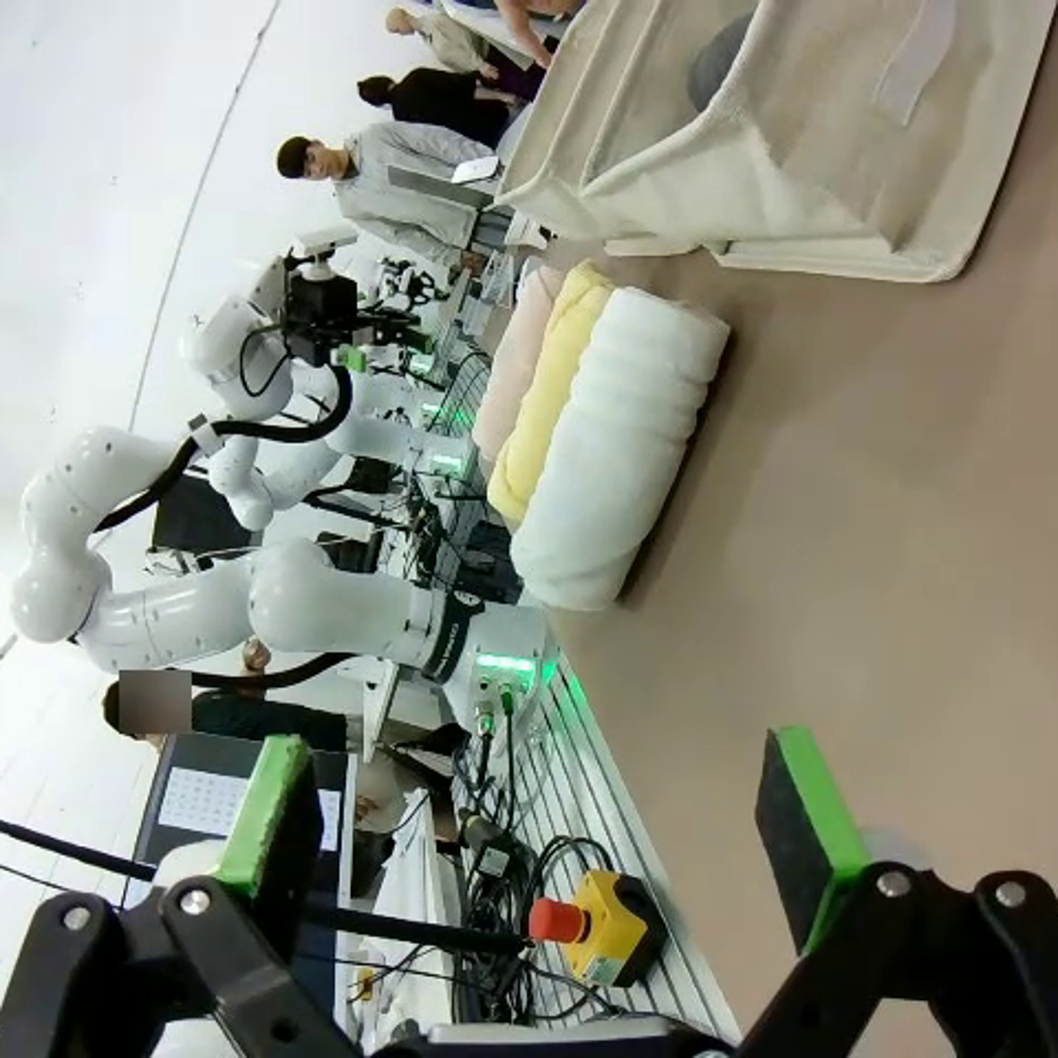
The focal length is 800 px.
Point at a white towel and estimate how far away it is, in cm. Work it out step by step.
Location: (618, 452)
Endpoints: (540, 601), (679, 305)
Apparent size = √((679 − 540)² + (601 − 305)²) = 327 px
True size ≈ 20.8 cm
Depth = focal length × true size / apparent size = 800 × 20.8 / 327 = 50.9 cm
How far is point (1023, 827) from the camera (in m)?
0.208
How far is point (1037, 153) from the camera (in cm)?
26.7
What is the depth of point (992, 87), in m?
0.279
